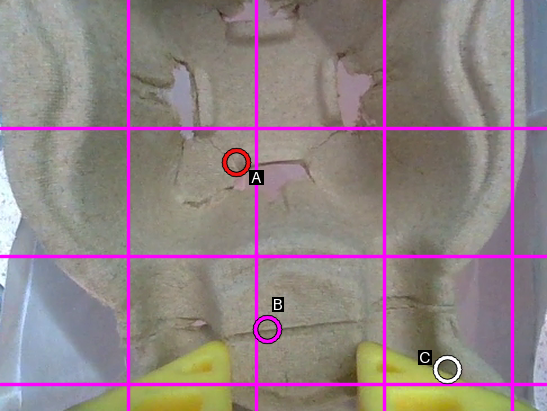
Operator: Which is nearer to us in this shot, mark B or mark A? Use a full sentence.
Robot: When mark B and mark A are compared by distance to the camera, the closer is mark B.
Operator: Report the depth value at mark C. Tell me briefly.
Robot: Mark C is at a depth of 9.0 cm.
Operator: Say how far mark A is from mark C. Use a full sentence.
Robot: The estimated distance from mark C to mark A is 7.2 cm.
